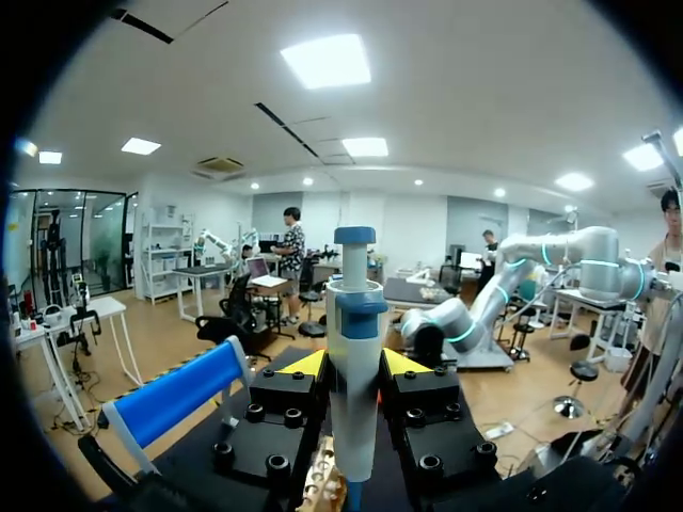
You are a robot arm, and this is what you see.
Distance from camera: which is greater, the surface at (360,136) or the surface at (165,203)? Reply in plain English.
Of the pair the surface at (360,136) and the surface at (165,203), the one farther out is the surface at (165,203).
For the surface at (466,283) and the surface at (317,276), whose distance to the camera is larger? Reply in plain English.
Given the surface at (466,283) and the surface at (317,276), the farther one from the lens is the surface at (466,283).
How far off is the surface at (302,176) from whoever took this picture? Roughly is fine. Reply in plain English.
The surface at (302,176) lies at roughly 4.2 m from the camera.
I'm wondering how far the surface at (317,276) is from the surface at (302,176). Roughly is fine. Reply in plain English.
In the real scene, the surface at (302,176) and the surface at (317,276) are separated by 2.0 m, point to point.
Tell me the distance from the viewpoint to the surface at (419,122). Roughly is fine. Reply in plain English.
Measured from the camera, the surface at (419,122) is 2.1 m away.
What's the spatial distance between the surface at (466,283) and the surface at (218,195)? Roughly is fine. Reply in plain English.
Taking depth into account, the surface at (466,283) and the surface at (218,195) are 6.4 m apart.
